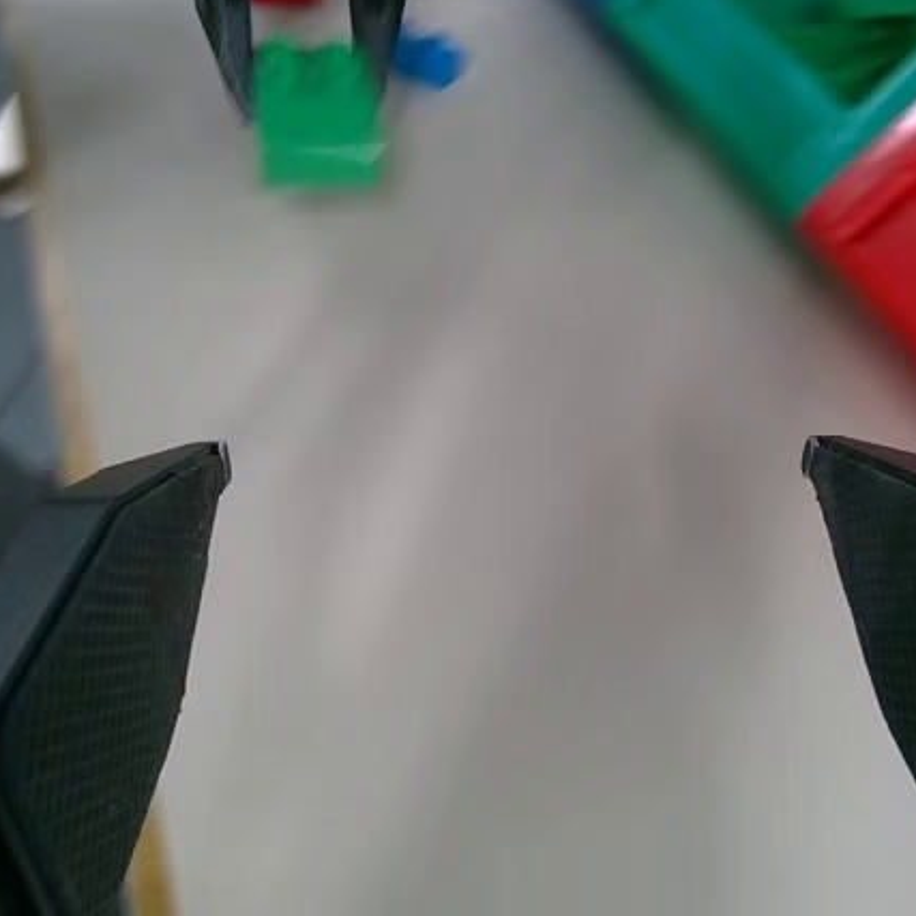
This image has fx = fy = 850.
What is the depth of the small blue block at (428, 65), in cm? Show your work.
True size ≈ 1.9 cm
Edges: (424, 85), (436, 33)
Apparent size = √((436 - 424)² + (85 - 33)²) = 53 px
Distance = focal length · true size / apparent size = 850 · 1.9 / 53 = 30.5 cm
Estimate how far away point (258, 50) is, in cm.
25.5
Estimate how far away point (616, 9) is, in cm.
27.4
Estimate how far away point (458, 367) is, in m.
0.215
